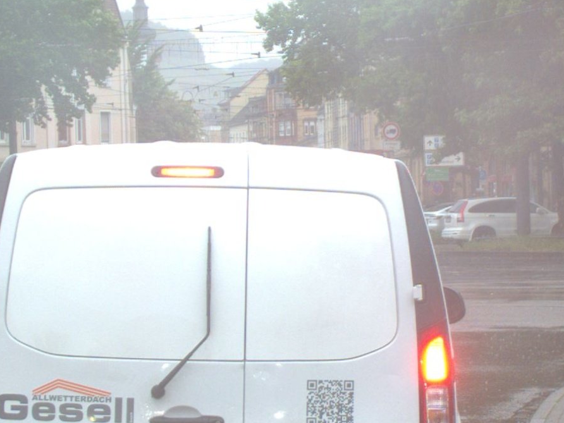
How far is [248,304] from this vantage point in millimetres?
6851

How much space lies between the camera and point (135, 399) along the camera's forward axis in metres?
6.85

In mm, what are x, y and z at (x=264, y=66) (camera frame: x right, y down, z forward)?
(-55, -454, 6846)

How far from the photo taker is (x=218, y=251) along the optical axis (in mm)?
6870

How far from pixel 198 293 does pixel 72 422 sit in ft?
1.87

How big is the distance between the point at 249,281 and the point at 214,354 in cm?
25

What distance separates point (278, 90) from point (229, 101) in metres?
0.17

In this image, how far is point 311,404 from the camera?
6832 millimetres

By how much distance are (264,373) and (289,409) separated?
5.5 inches

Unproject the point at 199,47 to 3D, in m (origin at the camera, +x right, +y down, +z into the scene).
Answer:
(-0.26, -0.51, 6.80)

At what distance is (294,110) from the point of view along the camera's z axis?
694 centimetres

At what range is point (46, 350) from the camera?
6.91 m

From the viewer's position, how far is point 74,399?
22.5 feet

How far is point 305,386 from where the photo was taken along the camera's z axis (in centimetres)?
682

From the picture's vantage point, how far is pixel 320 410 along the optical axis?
6832 millimetres

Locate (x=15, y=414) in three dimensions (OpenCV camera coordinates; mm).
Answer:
(-846, 640, 6869)

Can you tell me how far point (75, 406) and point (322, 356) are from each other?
0.80m

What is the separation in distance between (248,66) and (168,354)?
37.0 inches
